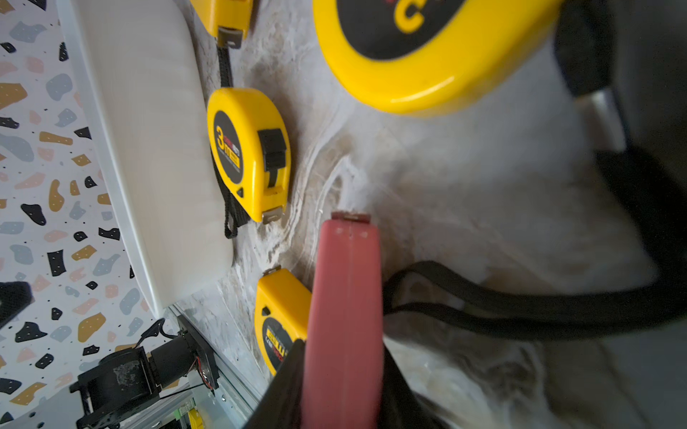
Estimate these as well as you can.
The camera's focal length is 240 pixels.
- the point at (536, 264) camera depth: 6.6 cm.
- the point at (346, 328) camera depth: 6.8 cm.
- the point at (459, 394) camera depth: 9.2 cm.
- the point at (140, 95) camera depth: 15.3 cm.
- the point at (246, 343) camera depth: 25.9 cm.
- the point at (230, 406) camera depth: 36.6 cm.
